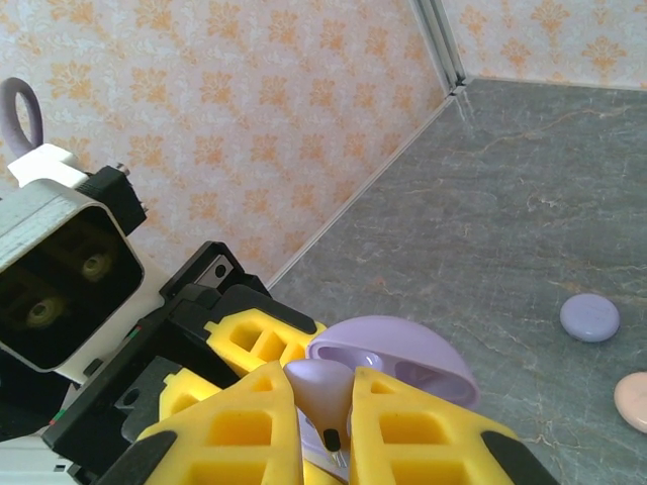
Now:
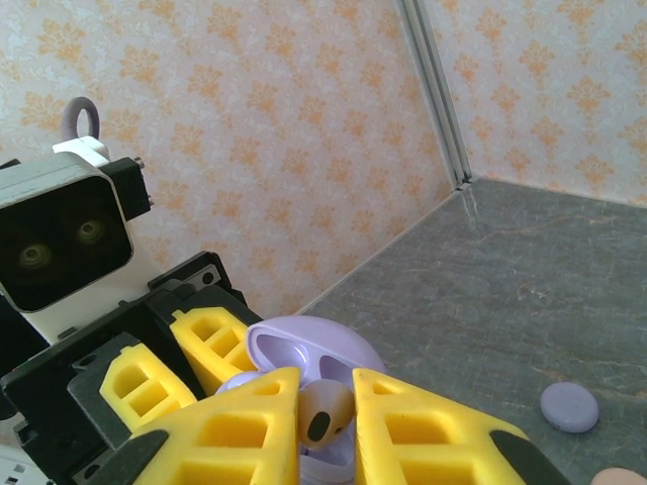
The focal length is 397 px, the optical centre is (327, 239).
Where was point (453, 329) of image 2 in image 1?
[464, 250]
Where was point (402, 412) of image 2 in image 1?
on the gripper
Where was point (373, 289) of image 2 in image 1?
[376, 217]
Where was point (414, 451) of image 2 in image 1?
on the gripper
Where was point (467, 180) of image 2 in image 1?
[461, 82]
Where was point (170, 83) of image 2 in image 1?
[114, 20]
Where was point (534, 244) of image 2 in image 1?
[540, 148]
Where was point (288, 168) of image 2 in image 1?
[267, 99]
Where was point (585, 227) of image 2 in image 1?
[595, 123]
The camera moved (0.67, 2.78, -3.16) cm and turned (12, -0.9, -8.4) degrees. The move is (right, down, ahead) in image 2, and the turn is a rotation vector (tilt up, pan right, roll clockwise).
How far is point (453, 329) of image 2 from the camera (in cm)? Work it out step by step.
In image 1: (464, 250)
Lens distortion: small
With the camera's turn undone = (464, 250) rotated by (-12, 0.9, 8.4) degrees = (466, 356)
Disparity in y = 356 − 329 = 27 px
Pixels from centre = 356 − 239 = 117 px
Depth = (focal length × move down − pixels from centre × move ahead) ÷ disparity = (397 × 2.78 − 117 × (-3.16)) ÷ 27 = (1103.66 − (-369.72)) ÷ 27 = 1473.38 ÷ 27 = 54.6 cm
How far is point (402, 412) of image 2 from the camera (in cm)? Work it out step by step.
In image 1: it moves with the camera, so can't triangulate
Depth ≈ 7.0 cm
